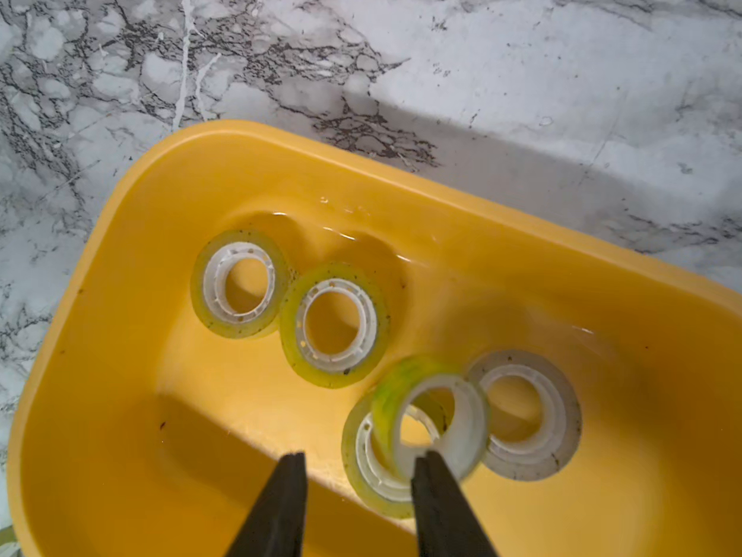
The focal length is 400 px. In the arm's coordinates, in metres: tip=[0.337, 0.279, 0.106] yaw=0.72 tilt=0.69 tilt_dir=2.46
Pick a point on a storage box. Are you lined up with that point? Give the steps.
Storage box: pixel (697, 302)
Going straight down, the gripper lands at: (386, 432)
Gap right in the image ~ 0.095 m
Gap up in the image ~ 0.042 m
Image right, in the arm's axes = (cos(yaw), sin(yaw)) = (cos(0.72), sin(0.72)) = (0.752, 0.659)
Image up, in the arm's axes = (-sin(yaw), cos(yaw)) = (-0.659, 0.752)
Move = gap right * image right + gap up * image up = 0.095 * (0.752, 0.659) + 0.042 * (-0.659, 0.752) = (0.044, 0.094) m
Target = tip + move = (0.337, 0.279) + (0.044, 0.094) = (0.381, 0.373) m
Length of the move = sqrt(0.044**2 + 0.094**2) = 0.104 m
Lined up (within 0.02 m)? 0.104 >= 0.02, so no
